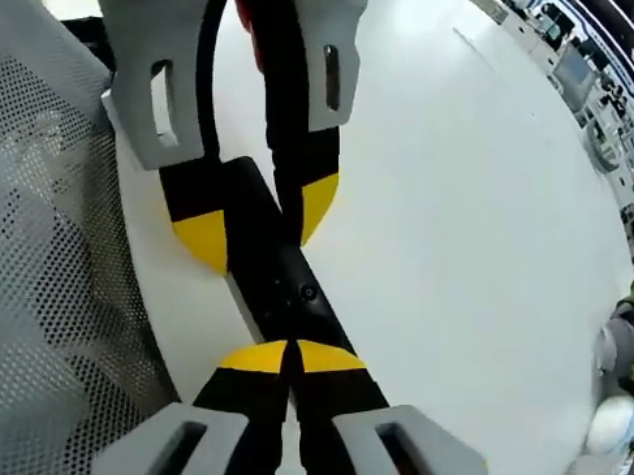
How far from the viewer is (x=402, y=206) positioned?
0.187 m

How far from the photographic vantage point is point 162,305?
12.4 cm

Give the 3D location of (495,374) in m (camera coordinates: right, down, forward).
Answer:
(0.146, 0.112, 0.166)

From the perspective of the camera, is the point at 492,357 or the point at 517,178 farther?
the point at 517,178

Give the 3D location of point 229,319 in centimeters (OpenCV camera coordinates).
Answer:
(-4.5, 4.4, 13.3)

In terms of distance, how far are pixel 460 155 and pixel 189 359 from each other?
0.267m

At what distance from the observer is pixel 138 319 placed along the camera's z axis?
121 millimetres

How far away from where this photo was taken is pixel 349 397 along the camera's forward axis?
6.6 cm

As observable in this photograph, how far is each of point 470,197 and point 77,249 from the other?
0.955 ft

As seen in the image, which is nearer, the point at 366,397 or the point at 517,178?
the point at 366,397

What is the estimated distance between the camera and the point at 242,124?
17.4 cm

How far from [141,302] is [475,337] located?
22.3cm

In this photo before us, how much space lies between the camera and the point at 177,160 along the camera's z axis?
7.8 centimetres

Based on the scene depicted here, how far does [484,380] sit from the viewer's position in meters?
0.162

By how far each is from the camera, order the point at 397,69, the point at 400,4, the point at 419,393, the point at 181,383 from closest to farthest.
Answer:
the point at 181,383, the point at 419,393, the point at 397,69, the point at 400,4

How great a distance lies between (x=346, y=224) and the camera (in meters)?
0.170

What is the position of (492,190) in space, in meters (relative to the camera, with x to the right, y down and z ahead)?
(0.174, -0.042, 0.226)

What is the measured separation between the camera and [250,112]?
0.586 ft

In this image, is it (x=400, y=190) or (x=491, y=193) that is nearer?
(x=400, y=190)

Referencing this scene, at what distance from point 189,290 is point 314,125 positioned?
103 millimetres

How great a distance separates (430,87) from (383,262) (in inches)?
8.56

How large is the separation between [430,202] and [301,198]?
120 millimetres

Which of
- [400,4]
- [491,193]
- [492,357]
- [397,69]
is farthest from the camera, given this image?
[400,4]
